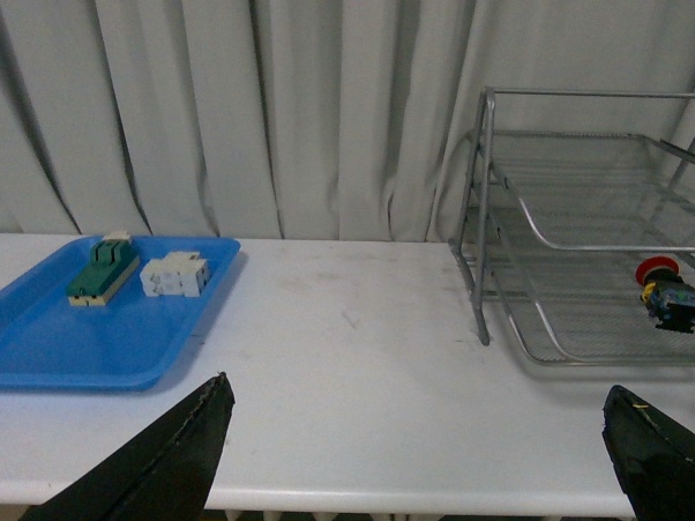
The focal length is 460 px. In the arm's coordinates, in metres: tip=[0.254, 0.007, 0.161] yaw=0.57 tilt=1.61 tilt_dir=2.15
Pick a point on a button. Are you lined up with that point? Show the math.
Button: pixel (669, 295)
Spot straight below the gripper: below the image
Error right in the image ≈ 0.254 m
Error up in the image ≈ 0.267 m
Image right, in the arm's axes = (cos(yaw), sin(yaw)) = (cos(0.57), sin(0.57)) = (0.842, 0.540)
Image up, in the arm's axes = (-sin(yaw), cos(yaw)) = (-0.540, 0.842)
Move = error right · image right + error up · image up = 0.254 · (0.842, 0.540) + 0.267 · (-0.540, 0.842) = (0.070, 0.362) m
Goal = tip + move = (0.254, 0.007) + (0.070, 0.362) = (0.324, 0.369) m
Length of the move = √(0.070² + 0.362²) = 0.369 m
Lined up (within 0.02 m)? 0.369 ≥ 0.02, so no
